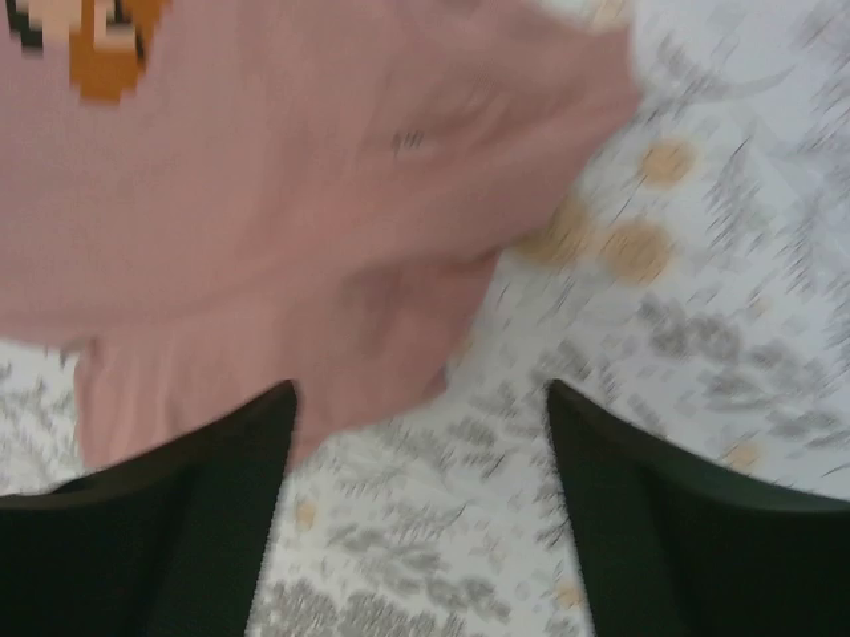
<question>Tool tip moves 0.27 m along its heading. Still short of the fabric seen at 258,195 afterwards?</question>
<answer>No.</answer>
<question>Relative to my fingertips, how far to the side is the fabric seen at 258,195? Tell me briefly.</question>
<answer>From here, 0.082 m to the left.</answer>
